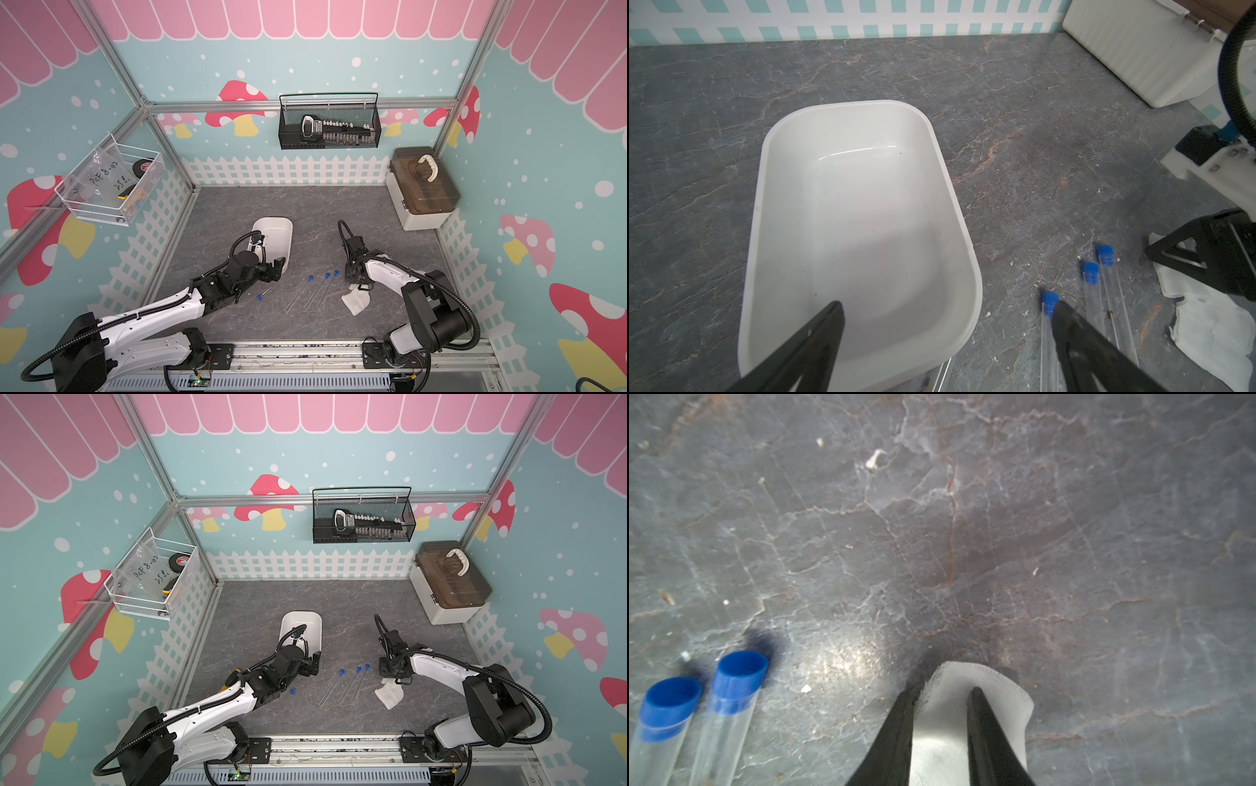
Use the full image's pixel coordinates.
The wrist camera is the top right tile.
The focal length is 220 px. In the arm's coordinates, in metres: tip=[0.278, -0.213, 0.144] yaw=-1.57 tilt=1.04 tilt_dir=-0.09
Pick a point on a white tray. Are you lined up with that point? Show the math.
White tray: at (863, 105)
Spot straight below the gripper: (922, 327)
Error right in the image ≈ -0.082 m
Error up in the image ≈ 0.196 m
Image right, in the arm's axes = (cos(yaw), sin(yaw)) = (cos(-1.57), sin(-1.57)) = (0.001, -1.000)
Image up, in the arm's axes = (-sin(yaw), cos(yaw)) = (1.000, 0.001)
Move = error right * image right + error up * image up = -0.082 * (0.001, -1.000) + 0.196 * (1.000, 0.001) = (0.196, 0.082) m
Target = tip + move = (0.278, -0.213) + (0.196, 0.082) = (0.474, -0.131) m
Distance to move = sqrt(0.196^2 + 0.082^2) = 0.212 m
Lined up (within 0.02 m)? 0.212 >= 0.02, so no
